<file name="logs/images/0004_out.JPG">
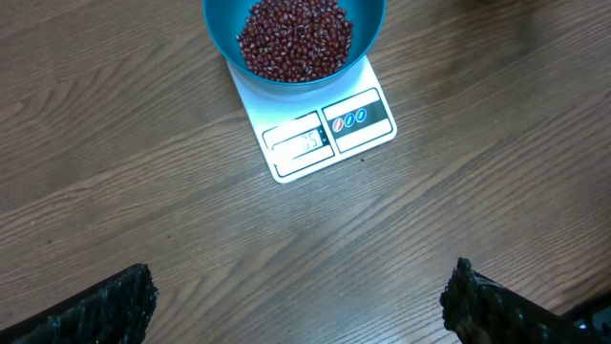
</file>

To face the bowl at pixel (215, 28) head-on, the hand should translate 8.6 centimeters to the left and 6.7 centimeters up.
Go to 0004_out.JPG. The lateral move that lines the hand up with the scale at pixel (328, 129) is 2.6 centimeters to the right.
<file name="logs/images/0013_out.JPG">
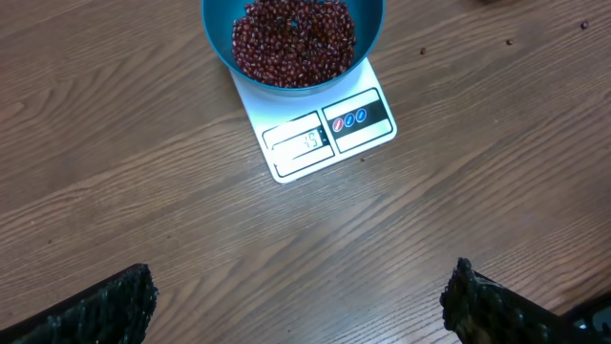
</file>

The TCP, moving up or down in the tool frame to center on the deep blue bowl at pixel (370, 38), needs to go 5.7 centimeters up.
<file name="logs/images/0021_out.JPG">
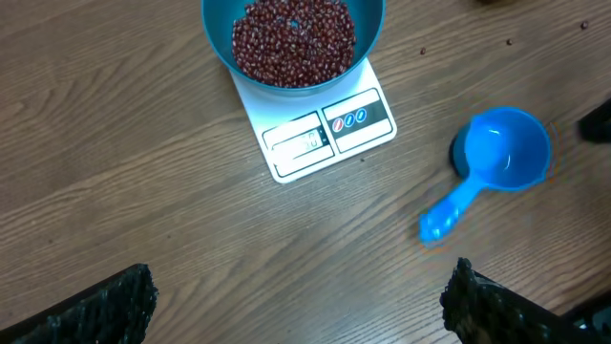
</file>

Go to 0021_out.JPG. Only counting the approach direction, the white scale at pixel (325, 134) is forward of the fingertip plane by 26.6 centimeters.
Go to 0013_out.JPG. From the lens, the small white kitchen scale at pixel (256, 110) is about 35.1 centimeters away.
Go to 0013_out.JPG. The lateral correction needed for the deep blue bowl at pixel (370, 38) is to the right.
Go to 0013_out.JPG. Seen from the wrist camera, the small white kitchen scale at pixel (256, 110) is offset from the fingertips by 5.7 centimeters to the left.
